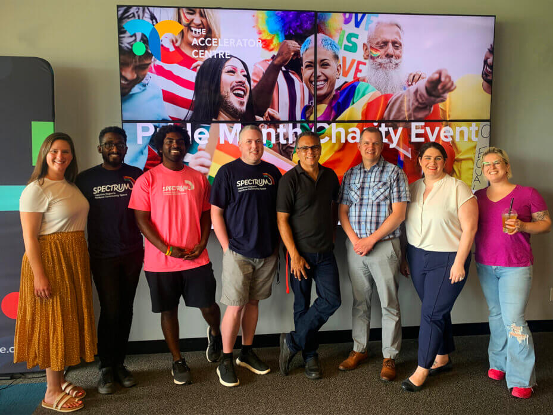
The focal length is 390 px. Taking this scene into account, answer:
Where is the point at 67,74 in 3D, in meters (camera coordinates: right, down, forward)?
(-1.59, -1.01, 3.01)

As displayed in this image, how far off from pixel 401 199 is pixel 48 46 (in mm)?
2837

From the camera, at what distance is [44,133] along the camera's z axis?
2808 millimetres

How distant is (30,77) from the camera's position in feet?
9.14

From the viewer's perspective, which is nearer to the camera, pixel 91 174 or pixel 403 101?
pixel 91 174

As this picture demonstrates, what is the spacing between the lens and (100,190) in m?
2.54

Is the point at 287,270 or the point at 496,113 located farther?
the point at 496,113

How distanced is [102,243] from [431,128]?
2619mm

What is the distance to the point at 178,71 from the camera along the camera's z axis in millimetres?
2964

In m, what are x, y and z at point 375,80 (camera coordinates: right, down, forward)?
(0.79, -1.02, 3.10)

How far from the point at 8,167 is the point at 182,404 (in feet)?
6.62

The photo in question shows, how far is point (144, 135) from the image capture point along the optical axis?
2.96m

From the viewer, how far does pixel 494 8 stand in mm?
3263

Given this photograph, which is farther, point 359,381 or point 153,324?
point 153,324

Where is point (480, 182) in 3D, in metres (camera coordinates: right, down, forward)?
(1.70, -0.21, 3.21)

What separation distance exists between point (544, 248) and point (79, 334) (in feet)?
12.5

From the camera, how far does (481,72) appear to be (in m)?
3.16

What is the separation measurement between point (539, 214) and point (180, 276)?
2.37 m

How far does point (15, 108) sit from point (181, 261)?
63.3 inches

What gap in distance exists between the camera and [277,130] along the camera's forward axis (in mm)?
3071

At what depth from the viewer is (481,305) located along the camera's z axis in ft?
11.4
